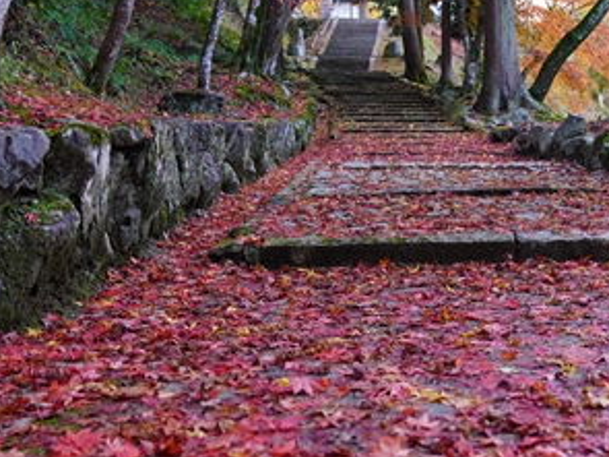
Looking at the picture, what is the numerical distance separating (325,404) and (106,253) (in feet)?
8.67

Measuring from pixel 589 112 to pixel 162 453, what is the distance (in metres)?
34.2

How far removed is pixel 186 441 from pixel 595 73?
2512cm

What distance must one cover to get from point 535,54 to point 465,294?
2142cm

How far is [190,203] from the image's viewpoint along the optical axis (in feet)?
25.5

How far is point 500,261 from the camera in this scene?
5.71m

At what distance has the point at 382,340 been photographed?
3957 mm

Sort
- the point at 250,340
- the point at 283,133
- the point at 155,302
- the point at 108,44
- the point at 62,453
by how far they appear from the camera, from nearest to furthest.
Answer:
1. the point at 62,453
2. the point at 250,340
3. the point at 155,302
4. the point at 108,44
5. the point at 283,133

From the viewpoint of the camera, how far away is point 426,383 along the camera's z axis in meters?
3.25

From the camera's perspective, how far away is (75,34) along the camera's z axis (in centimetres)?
1111

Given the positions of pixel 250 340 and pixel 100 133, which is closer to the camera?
pixel 250 340

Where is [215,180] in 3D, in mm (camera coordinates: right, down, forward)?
(-908, -507, 8888)

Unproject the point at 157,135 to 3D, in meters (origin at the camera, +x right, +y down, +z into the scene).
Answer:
(-1.07, -0.70, 6.37)

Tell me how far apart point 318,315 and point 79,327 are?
1227mm

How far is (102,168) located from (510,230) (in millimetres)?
3081

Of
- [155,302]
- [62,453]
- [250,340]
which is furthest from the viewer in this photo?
[155,302]

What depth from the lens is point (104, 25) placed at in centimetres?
1351

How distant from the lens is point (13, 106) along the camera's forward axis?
5.57 meters

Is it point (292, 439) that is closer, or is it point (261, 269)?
point (292, 439)

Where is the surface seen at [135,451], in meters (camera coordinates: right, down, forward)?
(-0.54, 0.74, 2.74)

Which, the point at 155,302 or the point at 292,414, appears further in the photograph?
the point at 155,302

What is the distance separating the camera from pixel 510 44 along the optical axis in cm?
1716

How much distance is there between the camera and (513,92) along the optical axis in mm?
17313
